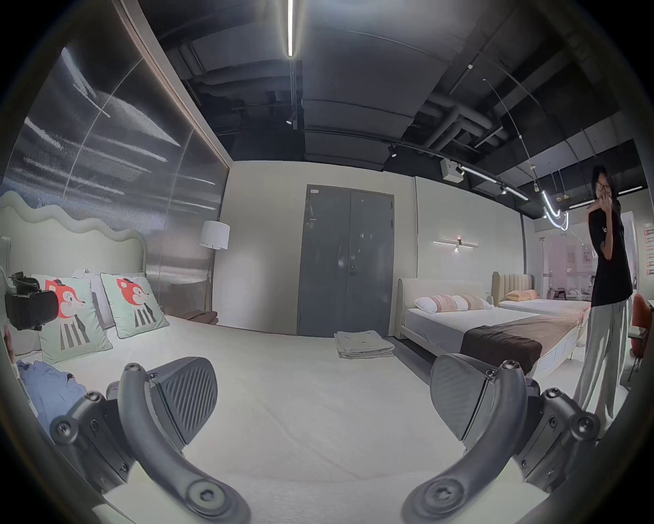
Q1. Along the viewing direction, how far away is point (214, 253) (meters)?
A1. 2.69

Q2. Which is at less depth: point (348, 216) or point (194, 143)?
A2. point (194, 143)

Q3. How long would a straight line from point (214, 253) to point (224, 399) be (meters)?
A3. 2.71

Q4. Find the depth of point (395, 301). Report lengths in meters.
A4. 2.91

